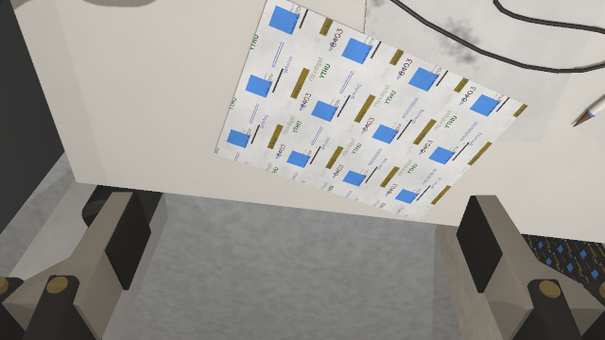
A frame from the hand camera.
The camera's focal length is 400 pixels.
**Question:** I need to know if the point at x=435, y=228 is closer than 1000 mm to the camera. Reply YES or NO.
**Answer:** NO

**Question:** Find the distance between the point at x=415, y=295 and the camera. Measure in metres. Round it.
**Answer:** 2.37

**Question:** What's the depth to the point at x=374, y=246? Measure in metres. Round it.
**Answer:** 2.07

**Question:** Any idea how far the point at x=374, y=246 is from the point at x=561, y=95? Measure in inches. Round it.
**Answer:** 68

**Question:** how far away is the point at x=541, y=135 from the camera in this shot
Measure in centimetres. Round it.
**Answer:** 46

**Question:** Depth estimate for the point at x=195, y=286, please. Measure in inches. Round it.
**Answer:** 95

